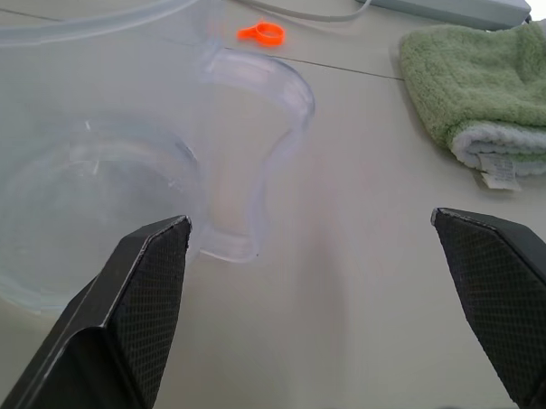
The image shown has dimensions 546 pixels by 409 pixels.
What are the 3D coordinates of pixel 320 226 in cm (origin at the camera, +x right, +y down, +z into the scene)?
(2.3, 1.1, 17.7)

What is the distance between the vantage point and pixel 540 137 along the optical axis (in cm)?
22.8

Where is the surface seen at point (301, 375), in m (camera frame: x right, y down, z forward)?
(0.010, 0.063, 0.131)

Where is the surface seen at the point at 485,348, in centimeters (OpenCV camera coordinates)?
(4.7, 3.2, 7.9)

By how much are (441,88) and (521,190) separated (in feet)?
0.289

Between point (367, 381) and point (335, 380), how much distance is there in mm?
13

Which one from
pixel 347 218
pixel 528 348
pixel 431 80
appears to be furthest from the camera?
pixel 431 80

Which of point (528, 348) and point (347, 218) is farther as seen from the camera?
point (347, 218)

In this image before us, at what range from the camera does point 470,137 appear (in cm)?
22.2

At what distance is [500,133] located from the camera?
0.727 feet

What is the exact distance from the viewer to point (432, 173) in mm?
228

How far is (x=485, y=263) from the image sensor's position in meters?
0.077

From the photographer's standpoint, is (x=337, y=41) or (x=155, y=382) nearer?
(x=155, y=382)

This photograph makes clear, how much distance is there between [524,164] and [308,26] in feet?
0.666

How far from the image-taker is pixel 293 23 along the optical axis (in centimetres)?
31.0

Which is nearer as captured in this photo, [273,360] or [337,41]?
[273,360]

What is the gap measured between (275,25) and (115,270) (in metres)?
0.277

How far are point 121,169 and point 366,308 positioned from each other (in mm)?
123

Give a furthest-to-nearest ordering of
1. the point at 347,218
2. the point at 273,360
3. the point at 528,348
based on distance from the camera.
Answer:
the point at 347,218, the point at 273,360, the point at 528,348

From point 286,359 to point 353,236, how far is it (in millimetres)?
71

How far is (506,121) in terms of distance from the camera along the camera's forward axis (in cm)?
23.6

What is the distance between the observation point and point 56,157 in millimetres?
152

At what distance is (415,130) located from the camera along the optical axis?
0.252 meters
